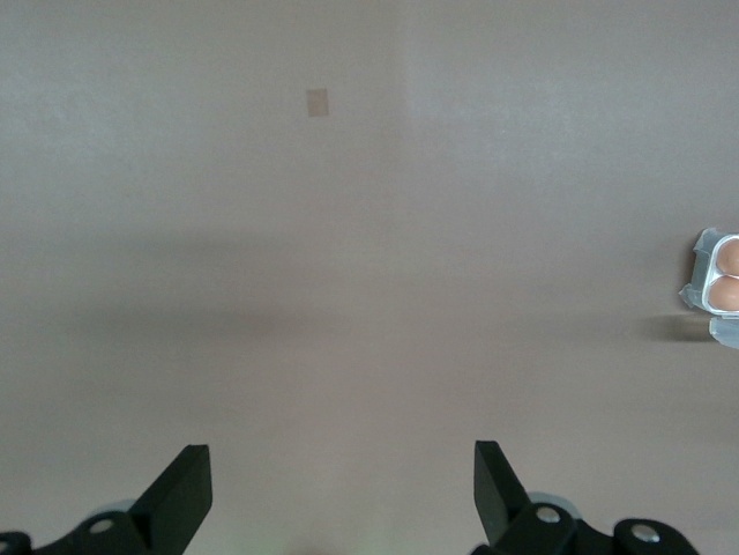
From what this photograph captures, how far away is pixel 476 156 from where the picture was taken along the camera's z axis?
530 mm

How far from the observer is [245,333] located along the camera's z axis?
1.889 ft

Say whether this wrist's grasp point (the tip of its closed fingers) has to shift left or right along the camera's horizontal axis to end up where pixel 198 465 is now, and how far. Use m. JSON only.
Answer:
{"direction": "left", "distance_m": 0.044}

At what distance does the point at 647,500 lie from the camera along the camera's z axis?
64.9 centimetres

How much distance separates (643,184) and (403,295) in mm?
323

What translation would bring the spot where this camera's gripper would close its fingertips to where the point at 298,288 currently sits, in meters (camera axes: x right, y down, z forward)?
(-0.083, -0.055, 0.399)

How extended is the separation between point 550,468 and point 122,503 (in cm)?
60.8

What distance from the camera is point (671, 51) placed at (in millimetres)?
507

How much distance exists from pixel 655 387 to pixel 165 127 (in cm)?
71.1

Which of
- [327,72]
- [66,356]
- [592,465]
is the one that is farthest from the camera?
[592,465]

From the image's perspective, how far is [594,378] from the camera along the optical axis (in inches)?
23.69

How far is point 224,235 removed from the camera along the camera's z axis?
1.788 ft

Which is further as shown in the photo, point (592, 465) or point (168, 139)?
point (592, 465)

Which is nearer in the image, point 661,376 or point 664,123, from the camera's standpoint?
point 664,123

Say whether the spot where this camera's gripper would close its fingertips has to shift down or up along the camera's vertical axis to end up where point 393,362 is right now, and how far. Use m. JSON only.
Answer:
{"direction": "down", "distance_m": 0.043}

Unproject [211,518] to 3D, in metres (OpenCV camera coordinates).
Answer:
(-0.233, 0.340, 0.641)

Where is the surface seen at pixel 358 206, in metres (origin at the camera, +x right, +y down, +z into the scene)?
(-0.018, -0.092, 0.541)

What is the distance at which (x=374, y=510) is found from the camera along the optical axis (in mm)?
643

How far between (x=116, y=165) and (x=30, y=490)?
47.5 centimetres

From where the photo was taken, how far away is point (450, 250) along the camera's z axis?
556mm

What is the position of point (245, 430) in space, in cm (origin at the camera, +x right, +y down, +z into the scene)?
(-17.4, 20.2, 60.8)

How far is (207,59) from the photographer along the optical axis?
498 millimetres

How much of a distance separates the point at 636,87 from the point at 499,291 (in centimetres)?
28.5

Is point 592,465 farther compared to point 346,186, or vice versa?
point 592,465

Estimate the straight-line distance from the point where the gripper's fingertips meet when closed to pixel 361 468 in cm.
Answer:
50.3

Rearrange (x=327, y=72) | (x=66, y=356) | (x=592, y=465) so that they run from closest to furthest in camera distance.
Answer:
(x=327, y=72) < (x=66, y=356) < (x=592, y=465)

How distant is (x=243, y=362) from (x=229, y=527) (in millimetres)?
262
